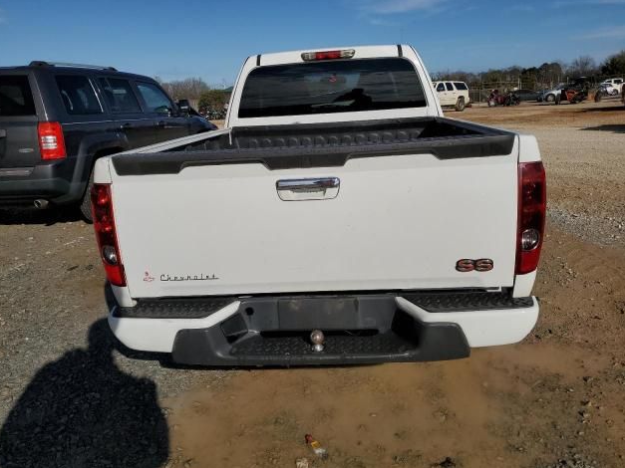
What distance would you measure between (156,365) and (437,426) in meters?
1.89

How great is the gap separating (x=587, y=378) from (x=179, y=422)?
2.42 m

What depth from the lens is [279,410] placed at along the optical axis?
9.66 ft

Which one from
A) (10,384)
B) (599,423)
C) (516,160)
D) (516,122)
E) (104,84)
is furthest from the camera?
(516,122)

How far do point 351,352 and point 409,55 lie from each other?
3076mm

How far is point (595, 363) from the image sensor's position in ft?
10.7

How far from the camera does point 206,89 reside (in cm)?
6039

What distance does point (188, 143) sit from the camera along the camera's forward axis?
12.0 feet

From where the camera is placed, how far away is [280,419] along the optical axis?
287cm

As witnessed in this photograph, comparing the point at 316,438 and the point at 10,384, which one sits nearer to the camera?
the point at 316,438

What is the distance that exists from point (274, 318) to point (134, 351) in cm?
158

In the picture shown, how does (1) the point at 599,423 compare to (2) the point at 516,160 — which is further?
(1) the point at 599,423

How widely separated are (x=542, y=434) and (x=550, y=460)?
0.18 metres

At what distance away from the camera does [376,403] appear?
296 centimetres

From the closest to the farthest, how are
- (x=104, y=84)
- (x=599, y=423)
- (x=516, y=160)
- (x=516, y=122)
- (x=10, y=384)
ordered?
(x=516, y=160)
(x=599, y=423)
(x=10, y=384)
(x=104, y=84)
(x=516, y=122)

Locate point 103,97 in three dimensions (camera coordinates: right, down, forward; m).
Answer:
(-2.99, -1.96, 7.33)

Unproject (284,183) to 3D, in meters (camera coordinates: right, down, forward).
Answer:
(-0.13, -0.23, 2.36)

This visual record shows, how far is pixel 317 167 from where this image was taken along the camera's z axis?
2363 millimetres

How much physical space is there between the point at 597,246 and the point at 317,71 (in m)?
3.38

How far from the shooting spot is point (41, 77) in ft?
20.3

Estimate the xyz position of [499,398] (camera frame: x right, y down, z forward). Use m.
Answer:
(1.07, 0.94, 2.94)

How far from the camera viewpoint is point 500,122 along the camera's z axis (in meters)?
24.7

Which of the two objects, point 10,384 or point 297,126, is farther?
point 297,126
